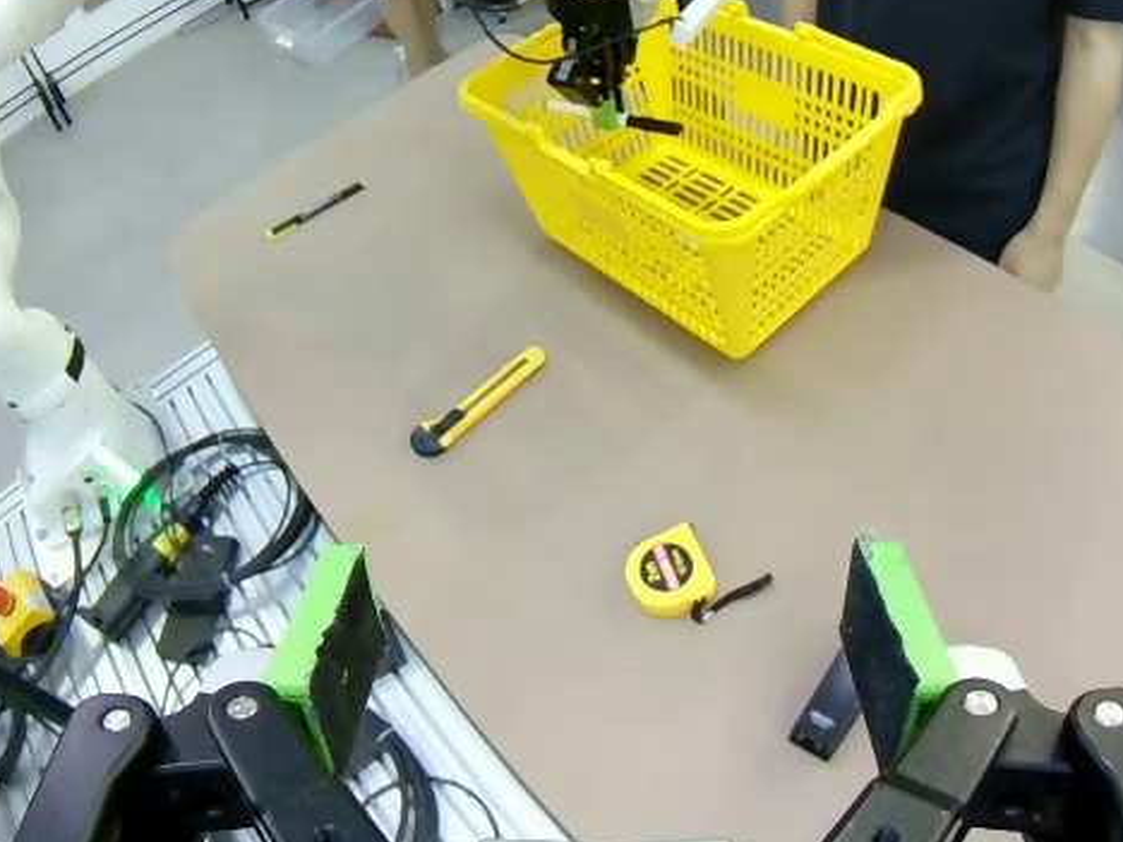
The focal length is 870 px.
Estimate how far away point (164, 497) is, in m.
0.92
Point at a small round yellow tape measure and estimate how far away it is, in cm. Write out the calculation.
Position in the image: (668, 574)
Edges: (632, 593), (705, 557)
Apparent size = sqrt((705 - 632)^2 + (593 - 557)^2) = 81 px
Actual size ≈ 5.8 cm
Distance = focal length * actual size / apparent size = 870 * 5.8 / 81 = 62.3 cm
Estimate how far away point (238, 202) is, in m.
1.07
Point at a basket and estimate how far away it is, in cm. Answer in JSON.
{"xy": [620, 200], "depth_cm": 67.2}
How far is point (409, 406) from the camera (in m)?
0.78
